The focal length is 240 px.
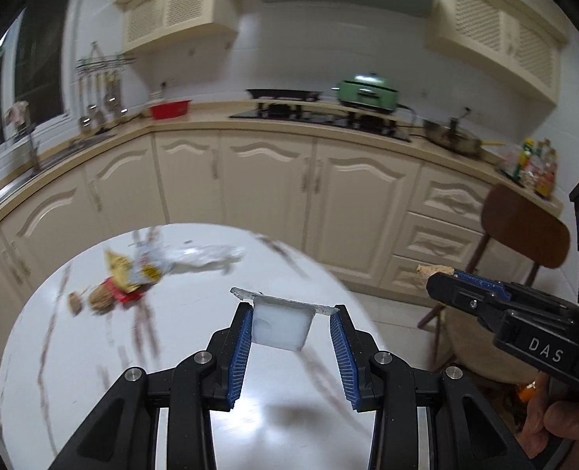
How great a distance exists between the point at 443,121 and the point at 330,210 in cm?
94.8

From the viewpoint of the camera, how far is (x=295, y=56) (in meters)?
1.231

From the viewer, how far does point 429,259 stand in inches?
41.77

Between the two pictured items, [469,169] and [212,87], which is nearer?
[469,169]

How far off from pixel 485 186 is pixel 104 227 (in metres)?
1.651

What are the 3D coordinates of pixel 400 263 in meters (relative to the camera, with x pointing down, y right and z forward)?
(0.128, 0.534, 1.124)

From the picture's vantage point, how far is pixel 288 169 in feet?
3.415

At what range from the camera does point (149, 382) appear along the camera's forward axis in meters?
0.063

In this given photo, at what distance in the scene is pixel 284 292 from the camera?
13.37 inches

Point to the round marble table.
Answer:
[75,368]

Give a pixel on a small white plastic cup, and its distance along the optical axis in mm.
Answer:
(281, 327), 127 mm

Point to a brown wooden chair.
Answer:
(525, 235)

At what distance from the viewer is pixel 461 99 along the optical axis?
107.5 cm

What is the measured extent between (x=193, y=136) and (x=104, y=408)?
1209 millimetres

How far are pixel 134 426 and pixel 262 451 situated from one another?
0.618 feet

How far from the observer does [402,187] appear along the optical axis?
0.935 meters

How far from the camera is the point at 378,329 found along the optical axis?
3.654 ft

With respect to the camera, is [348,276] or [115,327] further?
[348,276]

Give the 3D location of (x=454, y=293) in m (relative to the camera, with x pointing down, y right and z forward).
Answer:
(0.033, 0.098, 0.123)

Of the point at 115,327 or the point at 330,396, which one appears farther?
the point at 115,327
